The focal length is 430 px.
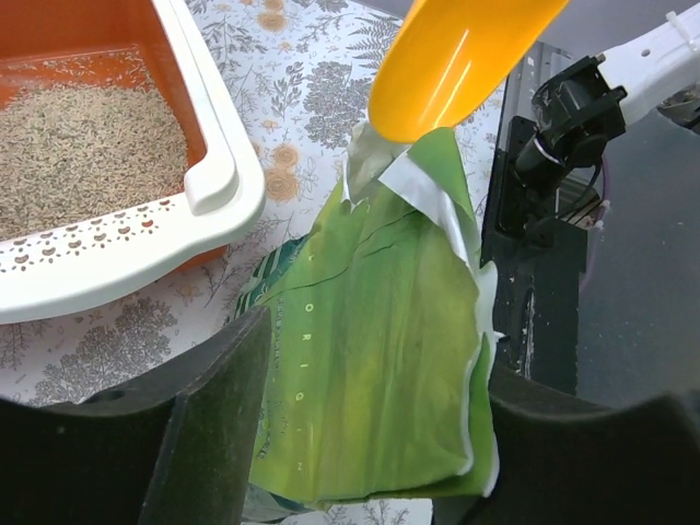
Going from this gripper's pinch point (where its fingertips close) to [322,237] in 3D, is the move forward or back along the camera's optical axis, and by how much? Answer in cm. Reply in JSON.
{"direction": "forward", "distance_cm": 6.1}

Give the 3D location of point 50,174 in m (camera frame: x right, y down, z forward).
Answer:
(-0.275, -0.087, 0.402)

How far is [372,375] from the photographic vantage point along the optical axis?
0.134 m

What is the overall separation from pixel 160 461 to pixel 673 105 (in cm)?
86.8

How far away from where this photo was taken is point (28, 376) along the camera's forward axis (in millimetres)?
344

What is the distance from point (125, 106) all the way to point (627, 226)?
62.1 centimetres

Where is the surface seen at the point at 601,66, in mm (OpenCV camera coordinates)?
(253, -195, 413)

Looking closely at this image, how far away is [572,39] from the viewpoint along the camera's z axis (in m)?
0.672

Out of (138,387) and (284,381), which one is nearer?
(138,387)

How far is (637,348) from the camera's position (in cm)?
46.6

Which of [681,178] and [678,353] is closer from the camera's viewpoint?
[678,353]

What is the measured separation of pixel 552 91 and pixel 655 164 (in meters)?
0.295

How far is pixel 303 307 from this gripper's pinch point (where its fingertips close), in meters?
0.050

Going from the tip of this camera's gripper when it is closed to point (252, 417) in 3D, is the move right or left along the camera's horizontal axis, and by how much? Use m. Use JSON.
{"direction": "left", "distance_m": 0.025}

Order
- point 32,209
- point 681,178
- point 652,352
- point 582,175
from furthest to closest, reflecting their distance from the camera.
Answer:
point 681,178
point 582,175
point 652,352
point 32,209

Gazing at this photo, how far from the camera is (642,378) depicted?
0.450 meters

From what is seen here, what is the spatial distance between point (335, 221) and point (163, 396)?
0.476 feet

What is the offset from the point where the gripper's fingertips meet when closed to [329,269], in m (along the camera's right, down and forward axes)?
(-0.004, -0.017, 0.047)

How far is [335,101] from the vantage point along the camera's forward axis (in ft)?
1.794

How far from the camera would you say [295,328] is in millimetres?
193

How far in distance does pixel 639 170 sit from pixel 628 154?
0.092 ft

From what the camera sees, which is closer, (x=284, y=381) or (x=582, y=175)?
(x=284, y=381)

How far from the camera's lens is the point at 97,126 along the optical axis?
43.4cm

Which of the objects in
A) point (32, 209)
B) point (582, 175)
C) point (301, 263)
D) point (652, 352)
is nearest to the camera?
point (301, 263)

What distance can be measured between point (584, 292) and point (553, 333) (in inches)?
2.91

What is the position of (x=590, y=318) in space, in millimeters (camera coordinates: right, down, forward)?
(276, 58, 471)

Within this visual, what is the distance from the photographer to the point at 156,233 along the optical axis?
0.983 feet
